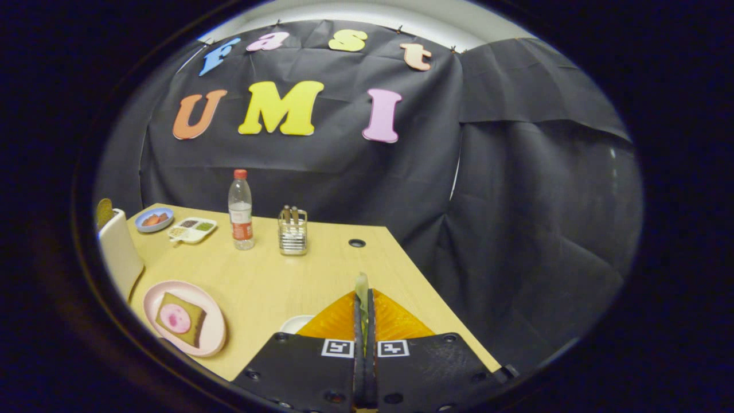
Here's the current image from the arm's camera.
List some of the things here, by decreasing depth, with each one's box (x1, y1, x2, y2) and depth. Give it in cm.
1. colorful foam letter: [362, 89, 402, 143]; 75.1 cm
2. colorful foam letter: [238, 81, 324, 135]; 62.1 cm
3. metal utensil holder: [278, 209, 307, 255]; 44.7 cm
4. plastic bottle: [228, 169, 254, 250]; 36.3 cm
5. white plate: [279, 315, 314, 334]; 21.7 cm

